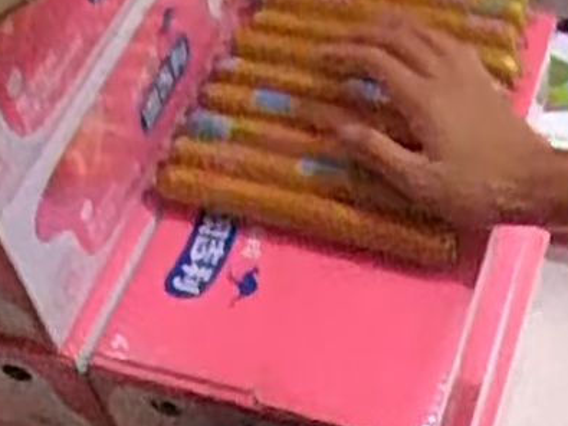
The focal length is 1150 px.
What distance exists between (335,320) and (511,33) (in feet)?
0.770

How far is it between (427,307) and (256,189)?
128mm

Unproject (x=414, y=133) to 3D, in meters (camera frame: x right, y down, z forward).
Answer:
(0.082, -0.050, 0.718)

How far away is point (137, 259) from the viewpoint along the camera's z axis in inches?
28.70

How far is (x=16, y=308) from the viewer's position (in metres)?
0.641

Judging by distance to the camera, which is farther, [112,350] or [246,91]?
[246,91]

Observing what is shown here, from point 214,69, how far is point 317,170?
0.409 feet

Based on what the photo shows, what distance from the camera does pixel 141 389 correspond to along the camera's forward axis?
676mm

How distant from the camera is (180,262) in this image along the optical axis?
0.705 meters

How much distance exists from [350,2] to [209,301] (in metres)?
0.235

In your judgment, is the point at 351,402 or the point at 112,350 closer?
the point at 112,350

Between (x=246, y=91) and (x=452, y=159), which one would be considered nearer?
(x=452, y=159)

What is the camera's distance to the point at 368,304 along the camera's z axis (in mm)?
688

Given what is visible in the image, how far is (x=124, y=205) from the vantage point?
716 millimetres

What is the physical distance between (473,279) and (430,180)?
6.6cm

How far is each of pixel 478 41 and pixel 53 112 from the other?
0.963ft

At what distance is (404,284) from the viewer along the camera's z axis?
0.684 m

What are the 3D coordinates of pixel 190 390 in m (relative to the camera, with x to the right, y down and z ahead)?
(-0.053, 0.102, 0.660)

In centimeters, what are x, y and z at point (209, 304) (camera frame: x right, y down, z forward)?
(-4.5, 5.5, 69.6)

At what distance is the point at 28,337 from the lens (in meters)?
0.664

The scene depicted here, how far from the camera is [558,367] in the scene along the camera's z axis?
1.047 m
